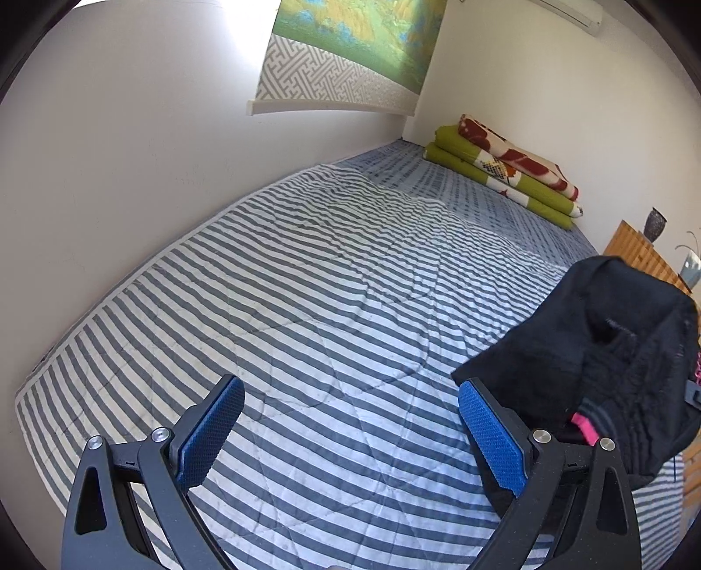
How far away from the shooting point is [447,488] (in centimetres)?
20.8

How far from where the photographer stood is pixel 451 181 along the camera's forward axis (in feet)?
3.232

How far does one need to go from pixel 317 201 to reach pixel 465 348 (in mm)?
420

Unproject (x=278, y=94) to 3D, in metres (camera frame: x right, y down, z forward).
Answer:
(-0.131, -0.365, 0.364)

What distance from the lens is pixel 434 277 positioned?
1.441ft

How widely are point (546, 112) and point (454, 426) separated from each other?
5.770ft

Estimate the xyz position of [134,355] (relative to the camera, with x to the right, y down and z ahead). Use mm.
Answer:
(-252, 62, 235)

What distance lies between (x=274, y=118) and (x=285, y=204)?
0.201 meters

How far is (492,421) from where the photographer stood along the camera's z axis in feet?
0.259

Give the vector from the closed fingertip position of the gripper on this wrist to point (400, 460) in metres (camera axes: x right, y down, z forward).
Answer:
(0.046, 0.118, 0.095)

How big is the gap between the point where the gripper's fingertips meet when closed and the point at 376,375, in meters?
0.170

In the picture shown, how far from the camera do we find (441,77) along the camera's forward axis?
1108mm

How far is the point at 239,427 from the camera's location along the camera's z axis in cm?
21.9

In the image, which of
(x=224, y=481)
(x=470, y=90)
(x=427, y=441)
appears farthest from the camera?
(x=470, y=90)

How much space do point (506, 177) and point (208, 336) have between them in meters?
1.319

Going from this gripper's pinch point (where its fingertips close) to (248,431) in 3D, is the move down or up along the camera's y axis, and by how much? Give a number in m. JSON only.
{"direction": "down", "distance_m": 0.086}

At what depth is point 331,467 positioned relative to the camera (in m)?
0.212

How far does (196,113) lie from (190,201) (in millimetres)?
157

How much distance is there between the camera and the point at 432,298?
1.325 ft

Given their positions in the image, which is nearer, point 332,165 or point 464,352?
point 464,352

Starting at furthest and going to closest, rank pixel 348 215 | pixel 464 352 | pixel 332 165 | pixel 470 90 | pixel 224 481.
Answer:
pixel 470 90 → pixel 332 165 → pixel 348 215 → pixel 464 352 → pixel 224 481

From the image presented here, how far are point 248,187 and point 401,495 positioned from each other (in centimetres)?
59.7

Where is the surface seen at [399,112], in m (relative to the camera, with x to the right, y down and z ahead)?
(0.225, -0.905, 1.059)

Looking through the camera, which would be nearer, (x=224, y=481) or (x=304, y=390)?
(x=224, y=481)

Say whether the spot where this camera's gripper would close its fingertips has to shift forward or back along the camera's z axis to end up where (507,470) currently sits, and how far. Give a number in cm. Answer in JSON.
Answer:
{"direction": "back", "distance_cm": 6.8}

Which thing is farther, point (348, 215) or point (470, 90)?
point (470, 90)

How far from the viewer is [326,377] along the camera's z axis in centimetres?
27.9
